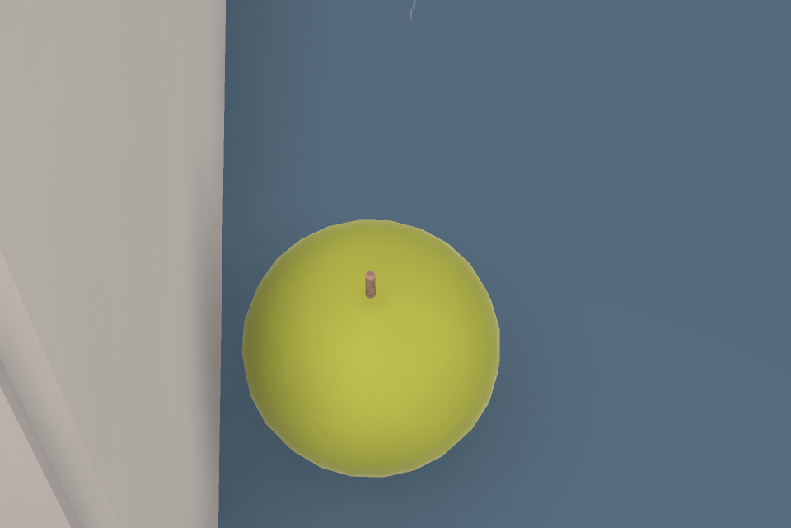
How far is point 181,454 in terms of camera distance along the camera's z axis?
36.7 cm

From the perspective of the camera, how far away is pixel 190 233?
1.316 feet

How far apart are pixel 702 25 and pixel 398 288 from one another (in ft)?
0.563

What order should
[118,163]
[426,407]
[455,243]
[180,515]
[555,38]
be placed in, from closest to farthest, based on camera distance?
[118,163] < [180,515] < [426,407] < [455,243] < [555,38]

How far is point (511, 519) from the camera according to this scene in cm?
45.5

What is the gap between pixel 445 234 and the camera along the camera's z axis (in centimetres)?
49.7

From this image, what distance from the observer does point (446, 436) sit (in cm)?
42.6

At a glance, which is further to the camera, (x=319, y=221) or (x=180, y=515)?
(x=319, y=221)

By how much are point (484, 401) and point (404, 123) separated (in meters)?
0.114

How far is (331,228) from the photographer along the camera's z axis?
43.7 centimetres

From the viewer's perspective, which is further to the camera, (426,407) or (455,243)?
(455,243)

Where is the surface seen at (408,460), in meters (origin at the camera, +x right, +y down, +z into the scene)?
(0.003, 0.050, 0.428)

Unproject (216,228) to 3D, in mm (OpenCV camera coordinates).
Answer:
(-51, -10, 475)

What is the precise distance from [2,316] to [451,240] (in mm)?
301

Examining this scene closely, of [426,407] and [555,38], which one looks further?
[555,38]

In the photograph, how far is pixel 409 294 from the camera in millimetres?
417

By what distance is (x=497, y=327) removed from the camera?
43.9 cm

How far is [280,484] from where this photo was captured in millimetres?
460

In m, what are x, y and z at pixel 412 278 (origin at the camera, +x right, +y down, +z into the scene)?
(0.004, 0.004, 0.420)

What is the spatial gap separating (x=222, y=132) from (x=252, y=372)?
0.337 ft

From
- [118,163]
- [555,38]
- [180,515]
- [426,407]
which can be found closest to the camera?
[118,163]

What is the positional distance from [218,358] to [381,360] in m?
0.075

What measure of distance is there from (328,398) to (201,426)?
0.032 m
